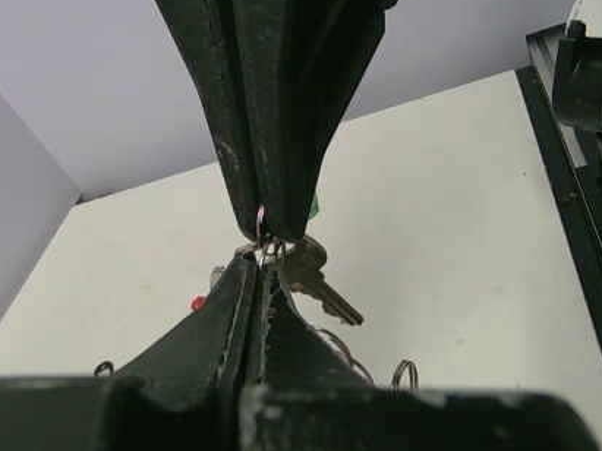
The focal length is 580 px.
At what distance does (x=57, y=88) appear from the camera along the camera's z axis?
33.26 inches

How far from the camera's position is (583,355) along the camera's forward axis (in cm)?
40.3

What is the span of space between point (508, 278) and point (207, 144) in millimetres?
545

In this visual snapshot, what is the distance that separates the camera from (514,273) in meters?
0.48

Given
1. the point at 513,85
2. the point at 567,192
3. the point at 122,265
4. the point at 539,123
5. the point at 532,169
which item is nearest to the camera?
the point at 567,192

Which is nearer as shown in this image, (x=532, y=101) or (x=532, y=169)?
(x=532, y=169)

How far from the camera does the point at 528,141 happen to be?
0.58 meters

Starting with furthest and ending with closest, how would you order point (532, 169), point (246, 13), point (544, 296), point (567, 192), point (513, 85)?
point (513, 85)
point (532, 169)
point (567, 192)
point (544, 296)
point (246, 13)

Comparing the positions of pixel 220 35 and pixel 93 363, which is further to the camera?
pixel 93 363

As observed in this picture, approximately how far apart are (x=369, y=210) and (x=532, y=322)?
22.0 centimetres

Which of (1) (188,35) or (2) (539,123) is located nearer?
(1) (188,35)

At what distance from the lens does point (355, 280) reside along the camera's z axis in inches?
21.53

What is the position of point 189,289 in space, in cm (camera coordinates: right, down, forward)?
(-12.5, 7.1, 64.2)

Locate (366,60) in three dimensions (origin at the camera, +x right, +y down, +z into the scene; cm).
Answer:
(1.9, -4.8, 16.8)

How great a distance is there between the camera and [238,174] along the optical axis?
14.2 cm

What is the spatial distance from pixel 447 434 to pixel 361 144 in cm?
68.7

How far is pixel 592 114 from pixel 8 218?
2.522ft

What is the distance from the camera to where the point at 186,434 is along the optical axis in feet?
0.15

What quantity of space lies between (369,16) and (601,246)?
1.211 ft

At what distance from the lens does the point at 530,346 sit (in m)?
0.42

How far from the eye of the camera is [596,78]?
395 millimetres

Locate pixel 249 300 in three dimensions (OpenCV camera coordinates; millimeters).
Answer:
(-10, 15, 114)

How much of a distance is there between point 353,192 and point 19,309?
18.97 inches
